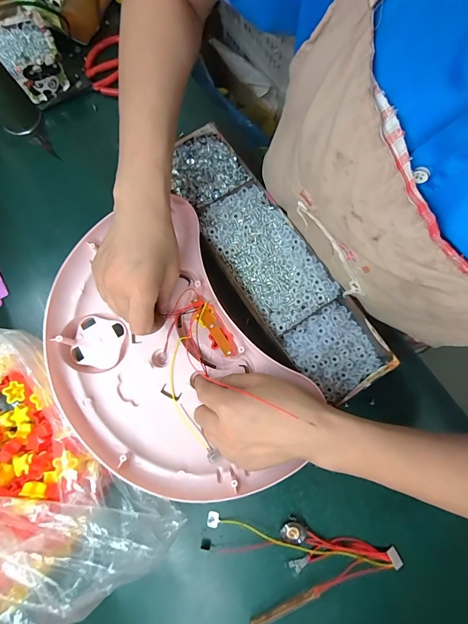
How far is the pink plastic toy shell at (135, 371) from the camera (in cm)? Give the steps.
Opposite edges: (85, 233), (263, 490)
True size: about 34.7 cm
Size in pixels = sqrt((263 - 85)^2 + (490 - 233)^2) = 313 px
Focal length: about 320 px
Depth = focal length * true size / size in pixels = 320 * 34.7 / 313 = 35.5 cm
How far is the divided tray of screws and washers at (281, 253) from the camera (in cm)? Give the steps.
Opposite edges: (176, 142), (369, 386)
True size: about 38.4 cm
Size in pixels = sqrt((369 - 176)^2 + (386 - 142)^2) = 311 px
Depth = focal length * true size / size in pixels = 320 * 38.4 / 311 = 39.5 cm
